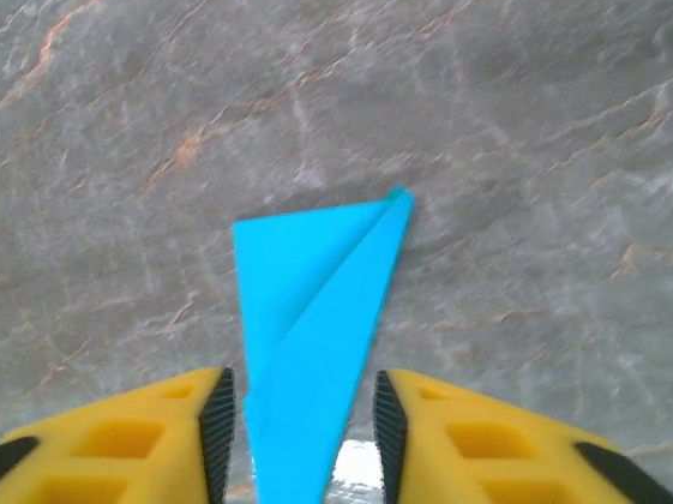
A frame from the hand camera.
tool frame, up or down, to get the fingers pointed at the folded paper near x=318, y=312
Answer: down
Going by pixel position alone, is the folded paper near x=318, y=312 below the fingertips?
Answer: no
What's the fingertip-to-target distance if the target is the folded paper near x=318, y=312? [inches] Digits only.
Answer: 4.4
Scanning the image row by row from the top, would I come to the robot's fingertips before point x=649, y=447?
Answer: yes
